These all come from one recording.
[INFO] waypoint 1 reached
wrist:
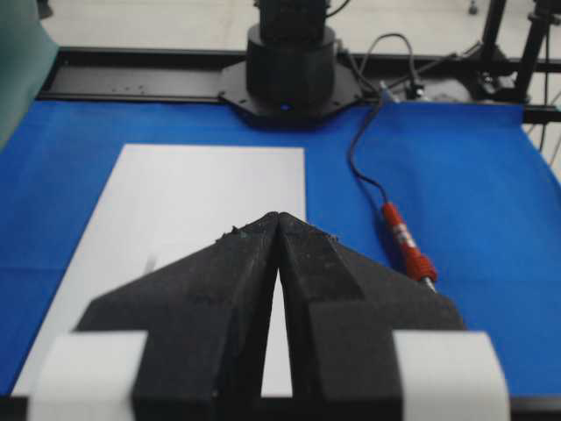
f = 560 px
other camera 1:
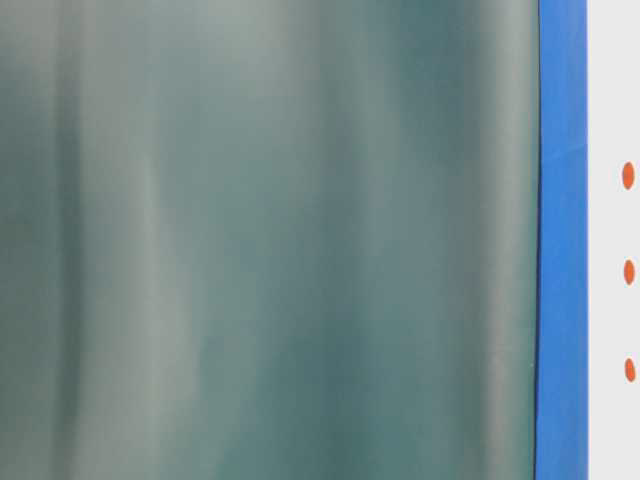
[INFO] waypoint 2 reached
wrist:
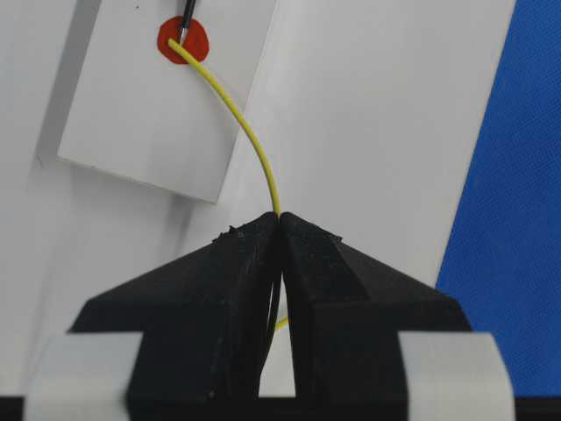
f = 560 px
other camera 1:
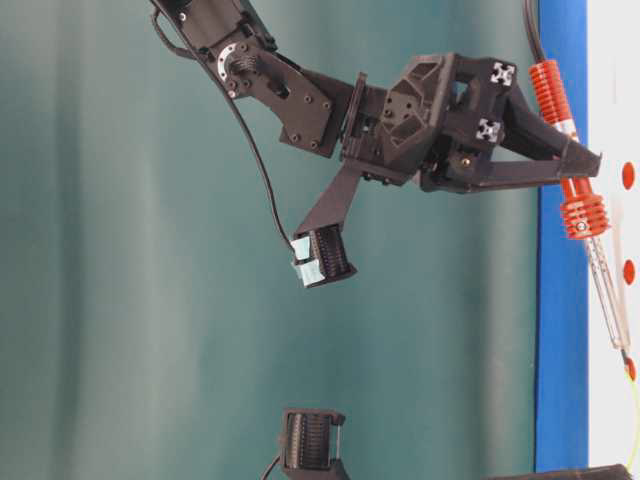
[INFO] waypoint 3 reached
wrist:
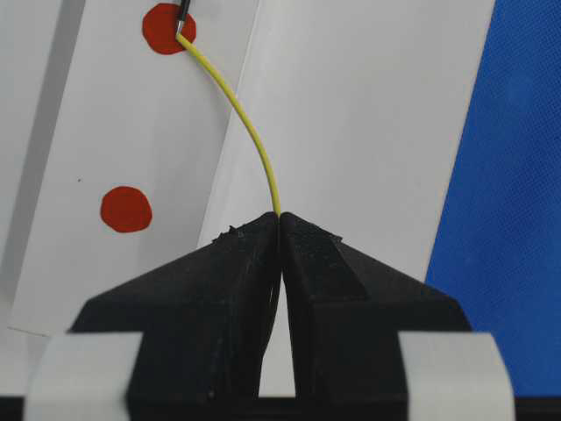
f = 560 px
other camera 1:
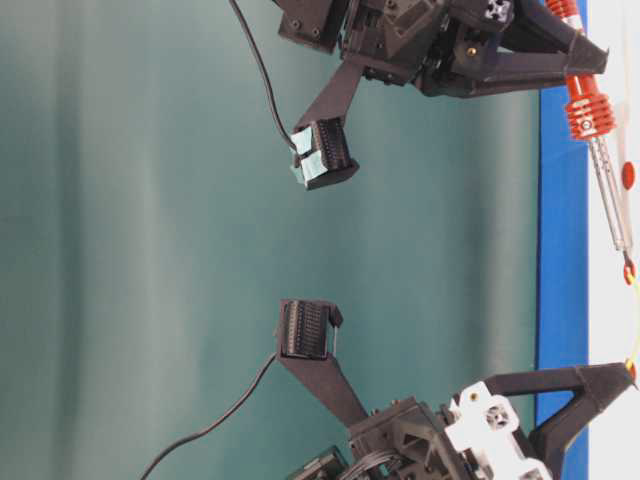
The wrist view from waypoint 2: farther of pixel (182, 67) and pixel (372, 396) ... pixel (182, 67)
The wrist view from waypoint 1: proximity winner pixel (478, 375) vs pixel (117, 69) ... pixel (478, 375)
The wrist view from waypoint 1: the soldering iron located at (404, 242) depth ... 49.3 cm
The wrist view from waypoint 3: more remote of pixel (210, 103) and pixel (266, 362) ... pixel (266, 362)
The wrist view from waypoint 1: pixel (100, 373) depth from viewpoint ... 6.5 cm
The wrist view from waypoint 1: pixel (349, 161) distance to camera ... 62.8 cm
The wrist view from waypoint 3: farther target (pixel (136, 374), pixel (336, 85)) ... pixel (336, 85)
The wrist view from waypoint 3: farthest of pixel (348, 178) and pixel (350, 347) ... pixel (348, 178)
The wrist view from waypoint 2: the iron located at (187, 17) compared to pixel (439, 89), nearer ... the iron located at (187, 17)
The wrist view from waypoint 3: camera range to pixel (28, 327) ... 18.6 cm
